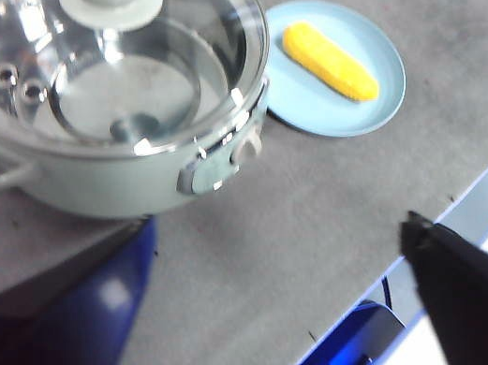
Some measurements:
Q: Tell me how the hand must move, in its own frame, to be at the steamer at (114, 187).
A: left 122 millimeters / down 71 millimeters / forward 168 millimeters
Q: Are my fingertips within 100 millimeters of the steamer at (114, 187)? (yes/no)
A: no
